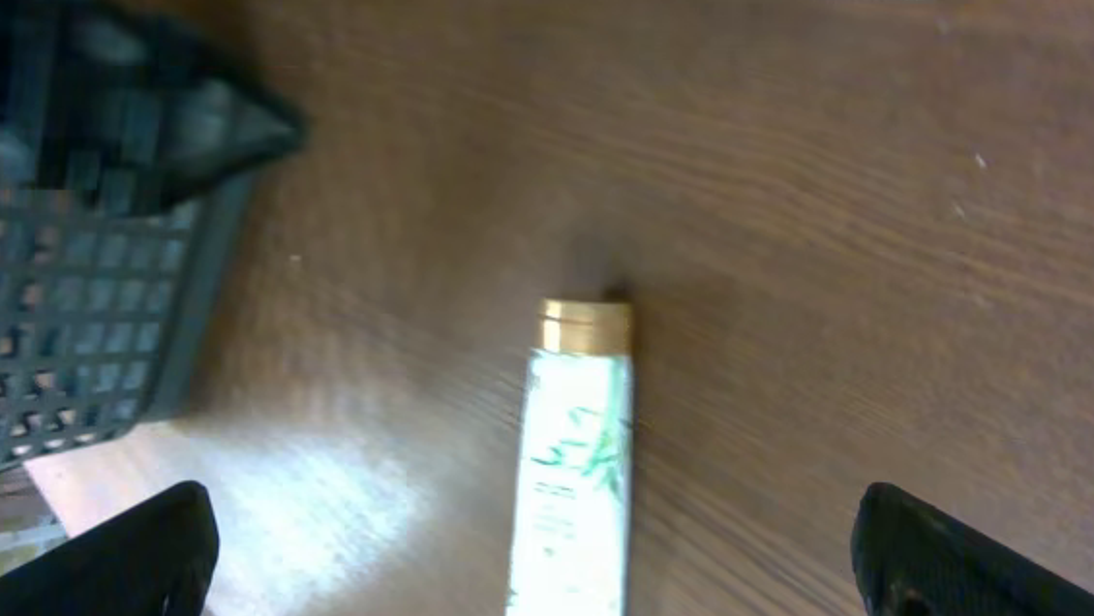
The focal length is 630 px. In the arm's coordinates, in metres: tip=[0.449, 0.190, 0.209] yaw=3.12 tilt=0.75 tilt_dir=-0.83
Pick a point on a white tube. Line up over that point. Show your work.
White tube: at (572, 516)
Going straight down, the gripper lands at: (797, 403)
Gap right in the picture ≈ -0.094 m
Gap up in the picture ≈ -0.055 m
Picture right, in the arm's axes = (cos(yaw), sin(yaw)) = (cos(3.12), sin(3.12)) = (-1.000, 0.022)
Picture up, in the arm's axes = (-sin(yaw), cos(yaw)) = (-0.022, -1.000)
Move = gap right × picture right + gap up × picture up = -0.094 × (-1.000, 0.022) + (-0.055) × (-0.022, -1.000) = (0.095, 0.053) m
New position = tip + move = (0.449, 0.190) + (0.095, 0.053) = (0.544, 0.243) m
Length of the move = √(0.095² + 0.053²) = 0.109 m
Lined up already (within 0.02 m)? 0.109 ≥ 0.02, so no
